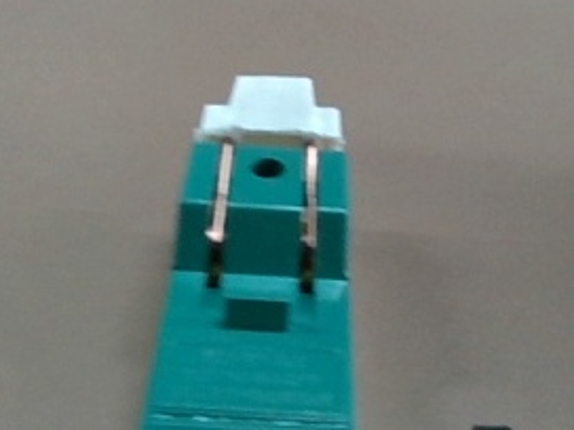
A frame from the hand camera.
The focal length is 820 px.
Is it more than 30 cm from the camera to the spot at pixel (x=302, y=138)?
Options: No | Yes
Answer: No
Check whether the distance from the camera to the load switch at pixel (x=250, y=378) exceeds 26 cm.
Options: Yes | No
Answer: No
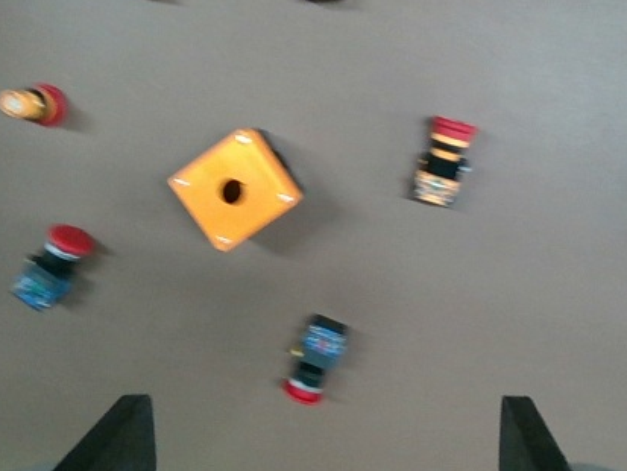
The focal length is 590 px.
Is it more than 40 cm from the camera to the spot at pixel (x=280, y=404)?
Options: No | Yes
Answer: Yes
Check whether the distance from the camera to the spot at pixel (x=463, y=199) exceeds 68 cm.
Options: No | Yes
Answer: No
